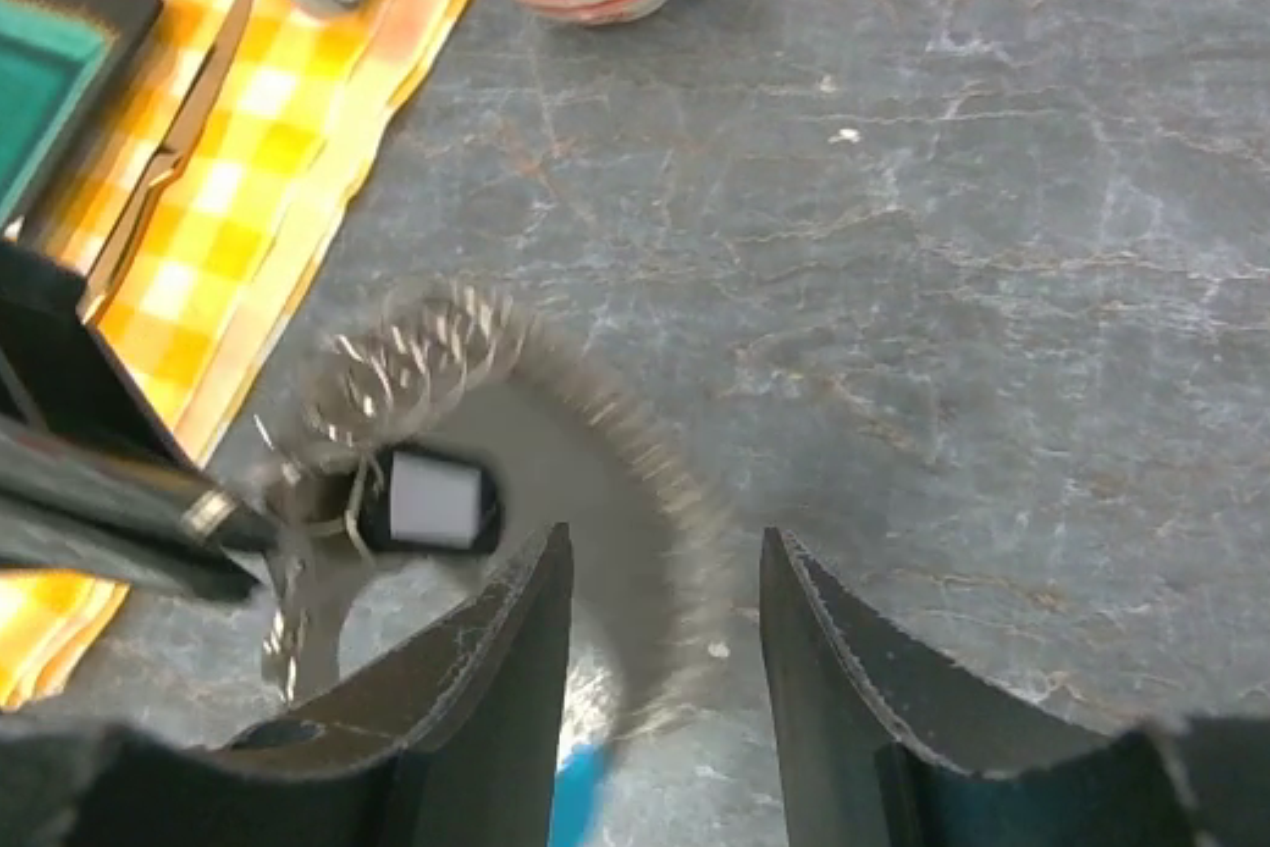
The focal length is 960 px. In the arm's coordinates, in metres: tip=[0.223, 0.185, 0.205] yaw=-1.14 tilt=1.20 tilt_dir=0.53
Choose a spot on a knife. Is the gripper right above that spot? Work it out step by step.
Knife: at (179, 142)
Where the gripper would land: (812, 648)
Gap right in the picture ≈ -0.288 m
Gap up in the picture ≈ 0.242 m
Picture right, in the arm's axes = (cos(yaw), sin(yaw)) = (cos(-1.14), sin(-1.14)) = (0.418, -0.909)
Picture up, in the arm's axes = (-sin(yaw), cos(yaw)) = (0.909, 0.418)
Move = gap right × picture right + gap up × picture up = -0.288 × (0.418, -0.909) + 0.242 × (0.909, 0.418) = (0.100, 0.363) m
New position = tip + move = (0.223, 0.185) + (0.100, 0.363) = (0.323, 0.548) m
Length of the move = √(0.100² + 0.363²) = 0.377 m
Lined up (within 0.02 m)? 0.377 ≥ 0.02, so no
